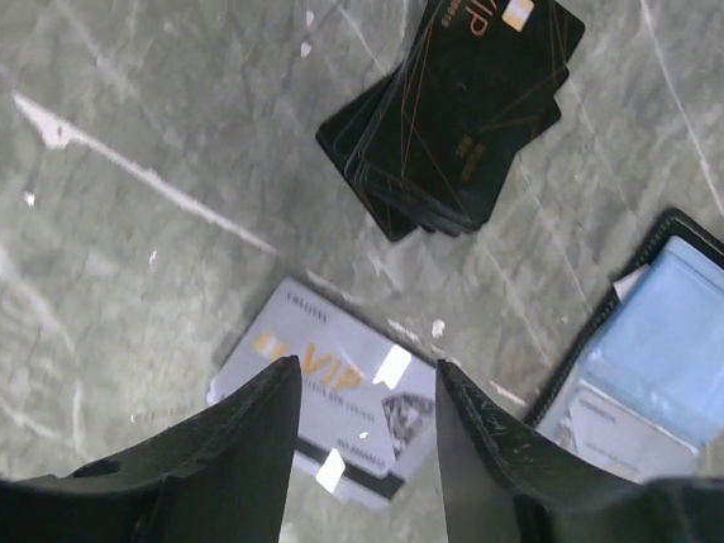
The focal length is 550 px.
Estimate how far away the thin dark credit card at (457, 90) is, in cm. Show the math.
Actual span ≈ 5.0 cm
Opposite edges: (406, 63), (520, 124)
Span in pixels = √((520 − 406)² + (124 − 63)²) = 129 px
Depth = focal length × actual span ÷ span in pixels = 550 × 5.0 ÷ 129 = 21.3 cm
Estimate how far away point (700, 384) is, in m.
0.266
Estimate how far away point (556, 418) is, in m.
0.256
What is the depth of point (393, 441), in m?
0.239
